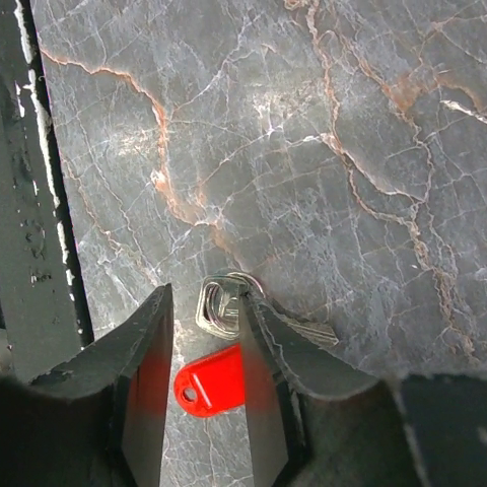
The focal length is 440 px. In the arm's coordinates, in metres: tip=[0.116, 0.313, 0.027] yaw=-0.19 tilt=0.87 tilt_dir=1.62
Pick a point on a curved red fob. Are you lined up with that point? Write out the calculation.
Curved red fob: pixel (207, 383)
Spot straight below the gripper: (220, 285)
Offset right in the image ≈ -0.004 m
Offset up in the image ≈ -0.037 m
Image right, in the arm's axes = (cos(yaw), sin(yaw)) = (cos(-0.19), sin(-0.19)) = (0.982, -0.189)
Image up, in the arm's axes = (-sin(yaw), cos(yaw)) = (0.189, 0.982)
Move = offset right × image right + offset up × image up = -0.004 × (0.982, -0.189) + (-0.037) × (0.189, 0.982) = (-0.011, -0.036) m
Goal = tip + move = (0.116, 0.313) + (-0.011, -0.036) = (0.105, 0.277) m
Length of the move = √((-0.011)² + (-0.036)²) = 0.038 m
Lined up (within 0.02 m)? 0.038 ≥ 0.02, so no
